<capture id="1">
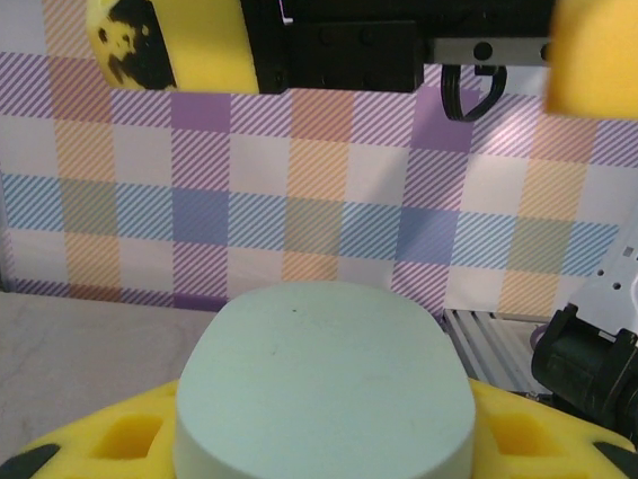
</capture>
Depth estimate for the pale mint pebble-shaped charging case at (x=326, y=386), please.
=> The camera is 6.2 centimeters from the pale mint pebble-shaped charging case at (x=326, y=386).
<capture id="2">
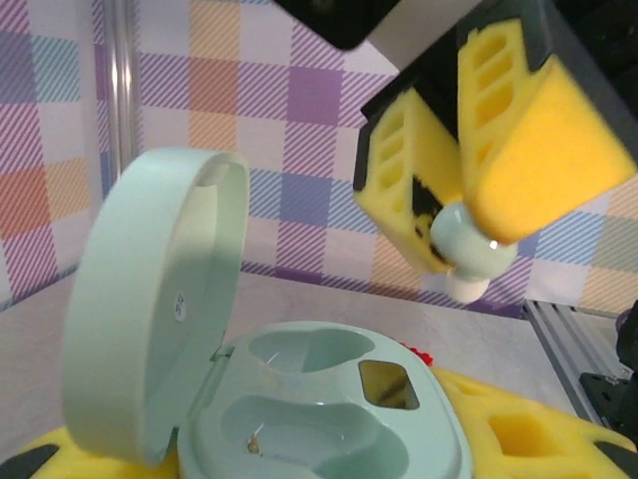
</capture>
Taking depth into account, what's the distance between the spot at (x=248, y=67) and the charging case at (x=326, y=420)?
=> Around 74.0 centimeters, point to point.
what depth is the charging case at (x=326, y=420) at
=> Looks like 6.6 centimeters.
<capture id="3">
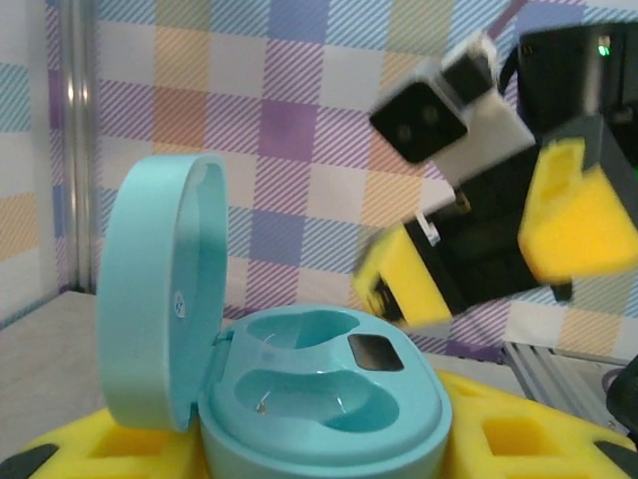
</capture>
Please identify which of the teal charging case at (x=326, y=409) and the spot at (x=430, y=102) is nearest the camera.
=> The nearer one is the teal charging case at (x=326, y=409).
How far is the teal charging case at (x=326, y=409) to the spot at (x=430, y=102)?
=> Just about 18.2 centimeters.
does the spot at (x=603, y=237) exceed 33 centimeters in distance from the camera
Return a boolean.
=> False
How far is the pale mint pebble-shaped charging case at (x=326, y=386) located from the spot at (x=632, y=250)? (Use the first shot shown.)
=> It comes to 38.5 centimeters.
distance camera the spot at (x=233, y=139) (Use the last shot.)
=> Roughly 70.3 centimeters.
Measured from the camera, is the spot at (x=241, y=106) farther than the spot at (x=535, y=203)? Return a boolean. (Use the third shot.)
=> True
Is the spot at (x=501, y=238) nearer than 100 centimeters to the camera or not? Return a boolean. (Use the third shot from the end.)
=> True
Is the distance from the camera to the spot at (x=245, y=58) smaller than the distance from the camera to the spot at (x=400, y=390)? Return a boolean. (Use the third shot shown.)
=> False
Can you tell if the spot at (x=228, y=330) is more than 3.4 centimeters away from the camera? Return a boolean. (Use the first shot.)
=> True
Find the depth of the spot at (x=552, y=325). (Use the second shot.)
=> 67.1 centimeters.
